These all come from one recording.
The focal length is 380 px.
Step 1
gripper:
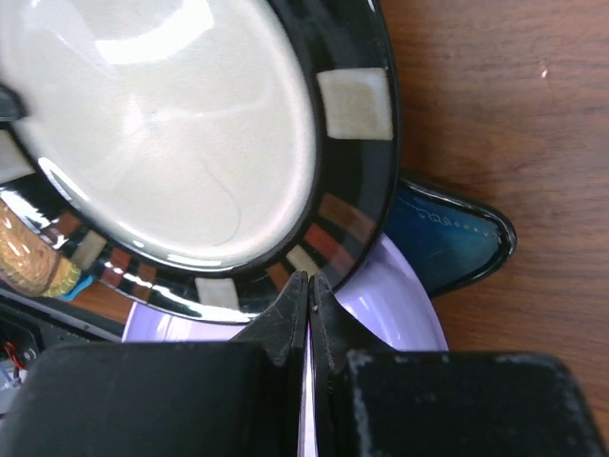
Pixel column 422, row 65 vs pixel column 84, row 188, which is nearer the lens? pixel column 422, row 65
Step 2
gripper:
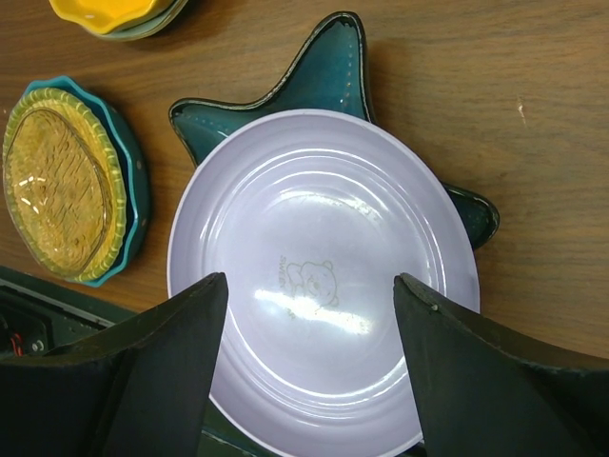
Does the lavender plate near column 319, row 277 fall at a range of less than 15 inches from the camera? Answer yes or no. Yes
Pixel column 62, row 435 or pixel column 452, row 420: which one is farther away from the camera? pixel column 452, row 420
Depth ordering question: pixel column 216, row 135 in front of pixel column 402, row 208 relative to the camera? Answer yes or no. No
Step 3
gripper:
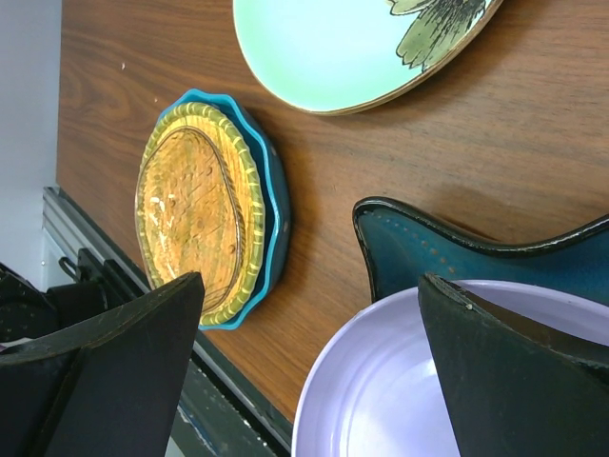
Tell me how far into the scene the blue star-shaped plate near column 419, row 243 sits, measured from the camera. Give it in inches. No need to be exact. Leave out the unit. 7
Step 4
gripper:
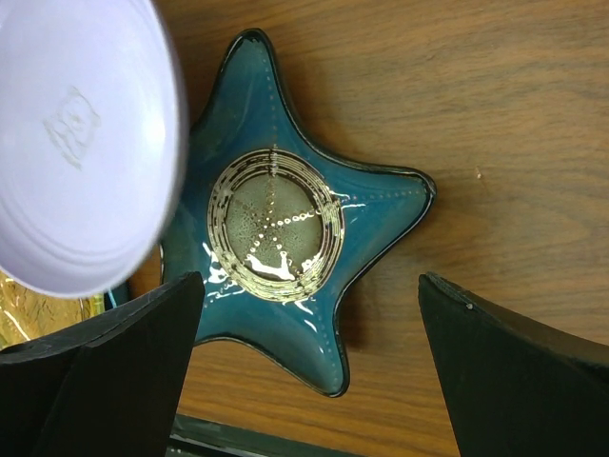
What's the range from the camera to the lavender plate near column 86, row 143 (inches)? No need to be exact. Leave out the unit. 8
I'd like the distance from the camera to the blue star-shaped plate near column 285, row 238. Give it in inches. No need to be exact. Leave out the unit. 10
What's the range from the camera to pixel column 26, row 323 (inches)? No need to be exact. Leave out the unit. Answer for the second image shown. 18
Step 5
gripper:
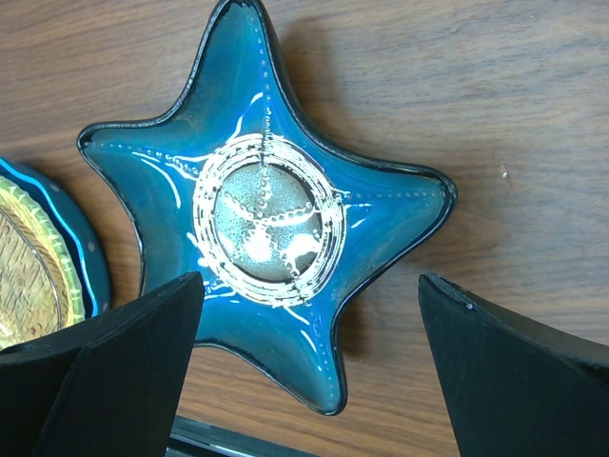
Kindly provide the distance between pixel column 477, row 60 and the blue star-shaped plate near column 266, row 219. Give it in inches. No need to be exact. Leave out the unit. 5
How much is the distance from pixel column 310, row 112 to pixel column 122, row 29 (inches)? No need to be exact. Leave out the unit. 6
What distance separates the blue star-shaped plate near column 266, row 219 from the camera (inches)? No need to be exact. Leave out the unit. 9
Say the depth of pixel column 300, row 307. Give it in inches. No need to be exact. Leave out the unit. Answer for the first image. 4
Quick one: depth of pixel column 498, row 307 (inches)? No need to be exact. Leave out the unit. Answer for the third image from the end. 4
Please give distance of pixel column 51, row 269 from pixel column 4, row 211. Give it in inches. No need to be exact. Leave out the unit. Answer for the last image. 2
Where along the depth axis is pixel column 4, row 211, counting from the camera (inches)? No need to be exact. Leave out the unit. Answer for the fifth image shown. 11
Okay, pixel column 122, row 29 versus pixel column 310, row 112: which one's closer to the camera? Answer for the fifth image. pixel column 310, row 112
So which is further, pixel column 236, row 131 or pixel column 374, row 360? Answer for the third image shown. pixel column 236, row 131
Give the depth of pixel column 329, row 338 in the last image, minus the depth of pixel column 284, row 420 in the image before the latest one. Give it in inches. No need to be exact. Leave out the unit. -4
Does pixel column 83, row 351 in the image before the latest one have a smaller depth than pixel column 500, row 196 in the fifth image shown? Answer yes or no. Yes
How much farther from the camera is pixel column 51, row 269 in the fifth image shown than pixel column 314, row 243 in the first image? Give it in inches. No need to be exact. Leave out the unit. 4
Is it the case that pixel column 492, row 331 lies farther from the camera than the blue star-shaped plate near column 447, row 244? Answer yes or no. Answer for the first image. Yes
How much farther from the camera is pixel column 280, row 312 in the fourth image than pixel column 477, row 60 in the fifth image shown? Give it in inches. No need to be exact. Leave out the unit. 3
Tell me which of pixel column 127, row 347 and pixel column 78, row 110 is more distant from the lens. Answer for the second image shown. pixel column 78, row 110
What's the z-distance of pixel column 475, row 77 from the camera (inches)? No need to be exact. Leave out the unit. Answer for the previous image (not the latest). 8
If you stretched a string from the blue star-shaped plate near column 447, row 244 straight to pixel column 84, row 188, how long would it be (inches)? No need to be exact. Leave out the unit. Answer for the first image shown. 7
